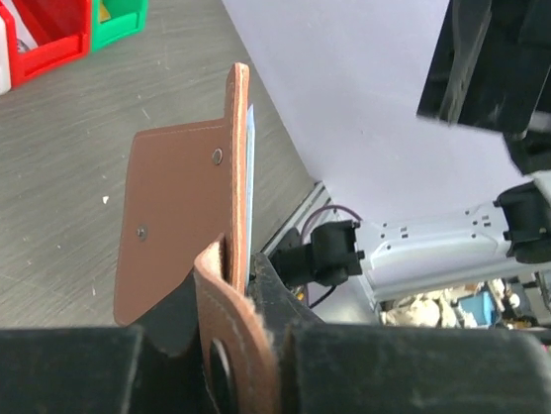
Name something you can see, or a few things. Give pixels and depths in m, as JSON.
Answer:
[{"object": "holder", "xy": [175, 212], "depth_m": 0.166}]

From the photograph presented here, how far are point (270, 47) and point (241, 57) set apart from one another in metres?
0.07

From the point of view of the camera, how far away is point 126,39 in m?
0.58

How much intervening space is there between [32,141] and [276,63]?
0.58 meters

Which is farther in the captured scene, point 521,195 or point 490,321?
point 490,321

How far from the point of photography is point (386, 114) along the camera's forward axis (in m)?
0.85

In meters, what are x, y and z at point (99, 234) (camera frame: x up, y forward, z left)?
(-0.029, 0.448, 0.191)

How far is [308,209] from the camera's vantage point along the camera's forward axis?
87.8 centimetres

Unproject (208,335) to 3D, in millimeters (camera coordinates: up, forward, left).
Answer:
(-23, 76, 12)

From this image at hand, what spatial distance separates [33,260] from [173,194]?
0.28 meters

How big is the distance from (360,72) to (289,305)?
0.81m

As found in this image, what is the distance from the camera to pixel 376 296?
3.300ft

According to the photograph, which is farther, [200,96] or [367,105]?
[367,105]

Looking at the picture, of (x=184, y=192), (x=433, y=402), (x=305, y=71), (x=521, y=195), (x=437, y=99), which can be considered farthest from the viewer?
(x=305, y=71)

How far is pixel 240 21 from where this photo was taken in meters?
0.88

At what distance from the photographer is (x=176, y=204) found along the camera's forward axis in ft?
0.55

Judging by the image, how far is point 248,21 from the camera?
87.1 centimetres

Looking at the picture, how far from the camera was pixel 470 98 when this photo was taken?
26.3cm
